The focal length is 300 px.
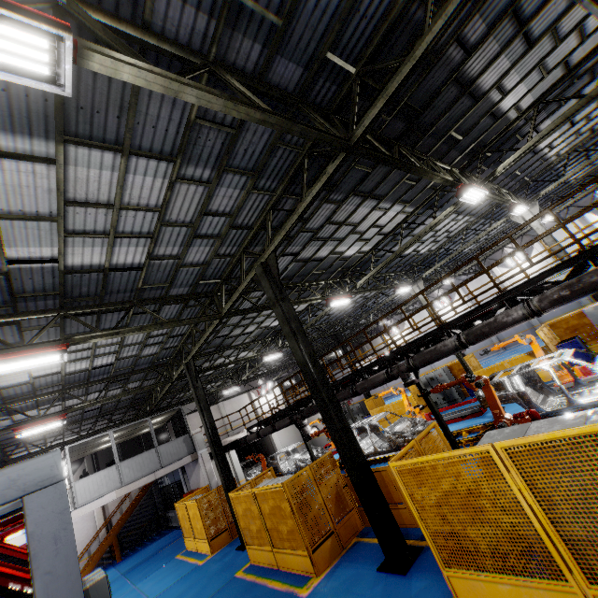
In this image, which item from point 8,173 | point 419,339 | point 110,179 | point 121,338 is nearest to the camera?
point 8,173

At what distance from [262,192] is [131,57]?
451cm

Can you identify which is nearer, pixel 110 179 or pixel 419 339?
pixel 110 179

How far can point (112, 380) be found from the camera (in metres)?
15.1

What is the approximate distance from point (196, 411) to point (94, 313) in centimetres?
2449

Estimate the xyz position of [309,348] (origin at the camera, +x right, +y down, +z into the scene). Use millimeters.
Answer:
(293, 1361, 8141)

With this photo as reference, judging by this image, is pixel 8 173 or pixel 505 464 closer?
pixel 505 464

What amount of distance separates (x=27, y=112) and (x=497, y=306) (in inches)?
437

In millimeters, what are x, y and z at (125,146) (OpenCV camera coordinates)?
(-3100, -2732, 5348)

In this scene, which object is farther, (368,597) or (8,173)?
(368,597)

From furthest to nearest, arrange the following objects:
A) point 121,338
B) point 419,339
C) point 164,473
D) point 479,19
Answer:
point 164,473 → point 121,338 → point 419,339 → point 479,19

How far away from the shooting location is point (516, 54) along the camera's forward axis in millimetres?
7625

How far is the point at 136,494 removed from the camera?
2503cm

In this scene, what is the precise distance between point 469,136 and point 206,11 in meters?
9.19

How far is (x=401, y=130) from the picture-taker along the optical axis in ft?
27.1

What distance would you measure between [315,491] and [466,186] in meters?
10.8

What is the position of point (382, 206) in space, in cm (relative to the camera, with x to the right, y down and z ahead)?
(328, -361, 1173)

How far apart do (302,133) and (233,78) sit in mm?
1374

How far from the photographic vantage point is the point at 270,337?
71.2ft

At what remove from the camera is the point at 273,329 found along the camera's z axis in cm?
2036

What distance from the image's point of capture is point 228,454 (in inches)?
893

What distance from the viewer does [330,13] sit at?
16.3 feet

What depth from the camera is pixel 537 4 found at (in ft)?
21.5
